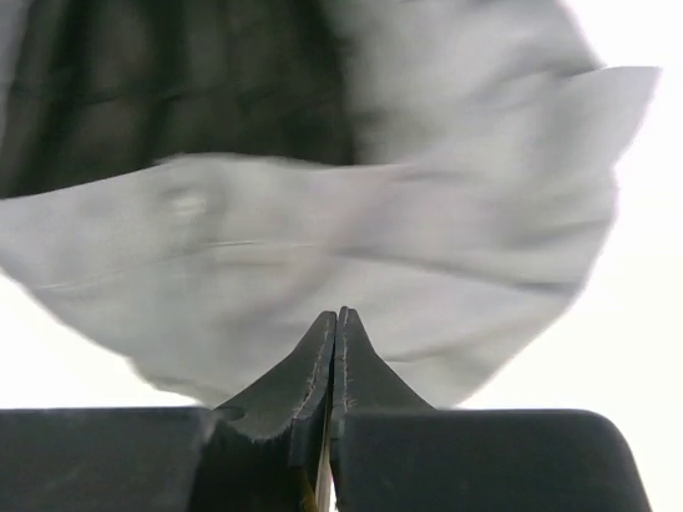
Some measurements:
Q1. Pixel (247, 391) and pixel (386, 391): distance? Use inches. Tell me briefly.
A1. I get 1.0 inches.

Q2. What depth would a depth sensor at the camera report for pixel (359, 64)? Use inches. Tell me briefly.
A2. About 12.2 inches from the camera.

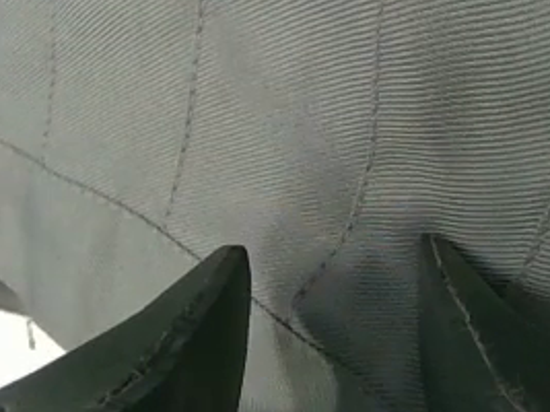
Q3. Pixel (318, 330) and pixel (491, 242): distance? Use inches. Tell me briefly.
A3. I get 1.5 inches.

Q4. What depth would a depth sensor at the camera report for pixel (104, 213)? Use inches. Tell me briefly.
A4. About 7.5 inches from the camera.

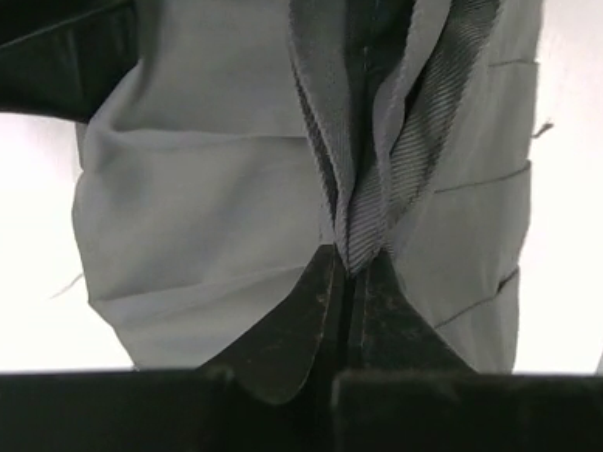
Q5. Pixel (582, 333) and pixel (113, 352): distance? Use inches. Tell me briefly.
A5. I get 10.9 inches.

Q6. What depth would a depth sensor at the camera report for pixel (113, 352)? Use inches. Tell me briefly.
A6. About 14.7 inches from the camera.

